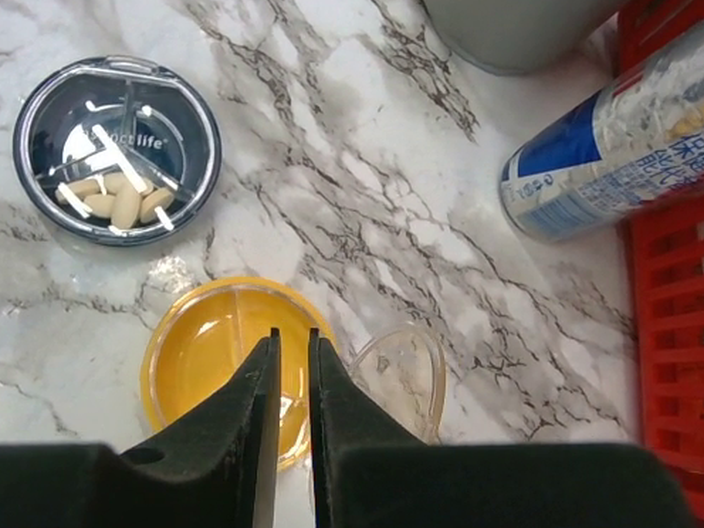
Query: Check if the spot at column 145, row 161 is closer to camera than the spot at column 491, row 403. (Y/N)
Result: Y
Query: What's the camera's distance to the spot at column 649, row 88?
Result: 19.1 centimeters
Query: Can you tell if the spot at column 669, row 189 is more than 13 centimeters away from the camera? (Y/N)
Result: Y
Query: Of the spot at column 318, row 402 and the spot at column 608, row 375, which one is farther from the camera?
Result: The spot at column 608, row 375
Query: What depth would a depth sensor at the camera report for the spot at column 376, row 135?
Result: 26.0 centimeters
Query: What is the Euclidean distance between the spot at column 649, row 88 and the spot at column 608, row 375?
Result: 13.9 centimeters
